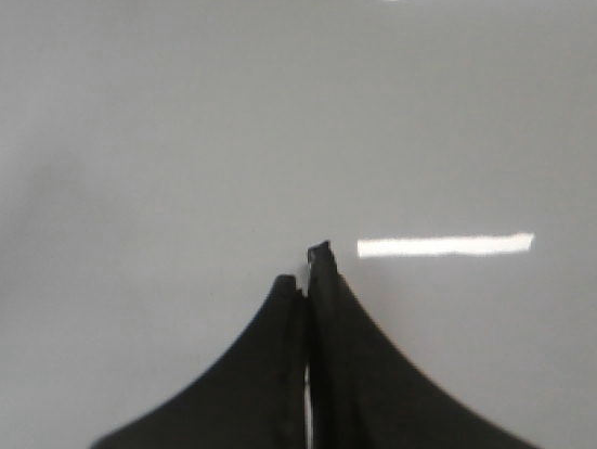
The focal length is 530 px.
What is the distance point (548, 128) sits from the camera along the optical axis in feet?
1.395

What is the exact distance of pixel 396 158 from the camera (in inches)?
16.97

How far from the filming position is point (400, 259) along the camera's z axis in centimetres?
42.5

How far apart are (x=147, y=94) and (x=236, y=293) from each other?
7.10 inches

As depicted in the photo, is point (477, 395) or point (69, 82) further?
point (69, 82)

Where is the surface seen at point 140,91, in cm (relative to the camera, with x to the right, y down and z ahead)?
(-13.2, -11.1, 44.3)

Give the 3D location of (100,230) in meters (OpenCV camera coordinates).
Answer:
(-0.160, 0.004, 0.436)

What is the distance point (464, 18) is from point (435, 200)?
15.4 centimetres

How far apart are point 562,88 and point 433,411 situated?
0.428m

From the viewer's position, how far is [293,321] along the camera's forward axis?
0.105 meters

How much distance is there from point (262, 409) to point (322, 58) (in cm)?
40.3

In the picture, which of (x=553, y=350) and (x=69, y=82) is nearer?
(x=553, y=350)

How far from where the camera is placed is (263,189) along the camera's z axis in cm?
43.4

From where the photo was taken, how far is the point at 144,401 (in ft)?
1.394

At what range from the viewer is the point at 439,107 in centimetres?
43.1

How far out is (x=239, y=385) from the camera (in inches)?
3.04

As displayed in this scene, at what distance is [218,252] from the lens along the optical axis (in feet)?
1.416

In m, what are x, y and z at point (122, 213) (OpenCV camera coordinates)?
(-0.142, -0.010, 0.436)

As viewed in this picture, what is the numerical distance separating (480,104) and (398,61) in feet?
0.251

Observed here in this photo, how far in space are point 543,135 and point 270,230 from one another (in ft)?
0.770
